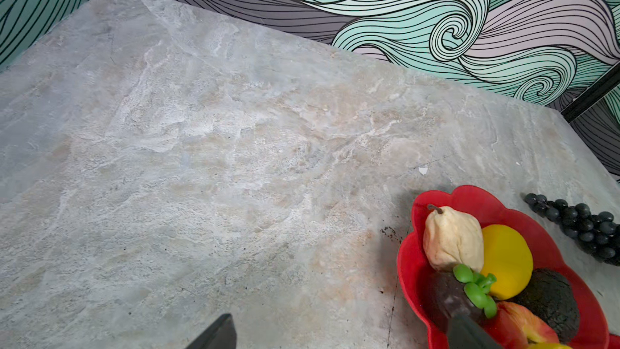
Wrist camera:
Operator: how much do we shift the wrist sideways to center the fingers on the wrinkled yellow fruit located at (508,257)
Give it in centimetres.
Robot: 19.1 right
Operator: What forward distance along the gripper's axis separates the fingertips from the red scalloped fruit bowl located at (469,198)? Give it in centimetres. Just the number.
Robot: 22.7
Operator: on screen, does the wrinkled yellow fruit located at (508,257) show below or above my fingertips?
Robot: above
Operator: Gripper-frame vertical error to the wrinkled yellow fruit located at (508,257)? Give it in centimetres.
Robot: 10.7 down
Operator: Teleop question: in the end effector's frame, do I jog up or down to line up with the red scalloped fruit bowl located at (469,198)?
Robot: down
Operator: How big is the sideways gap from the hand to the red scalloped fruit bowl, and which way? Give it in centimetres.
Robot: 17.8 right
